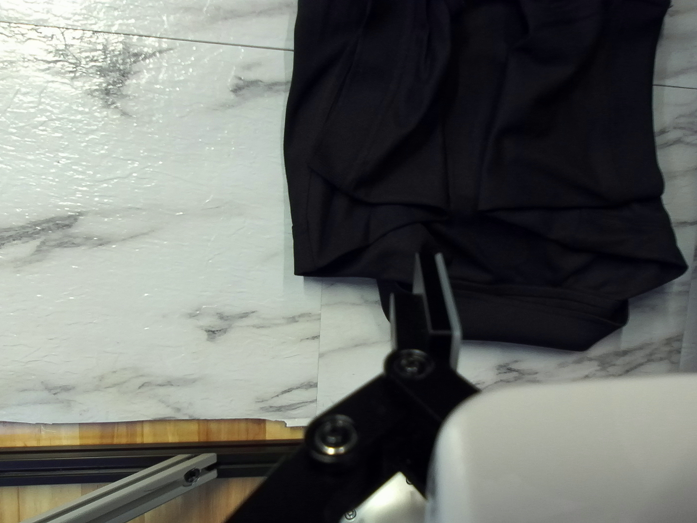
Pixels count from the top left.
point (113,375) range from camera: 37.6 centimetres
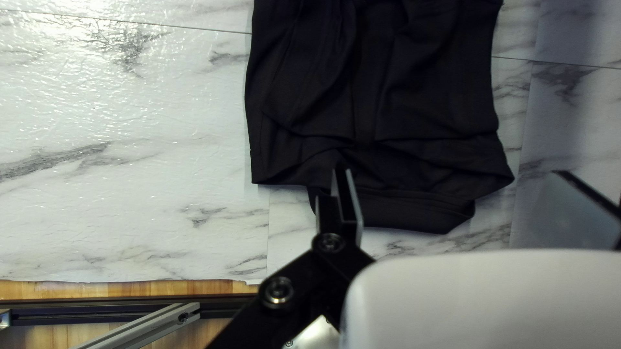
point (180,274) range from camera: 38.2 centimetres
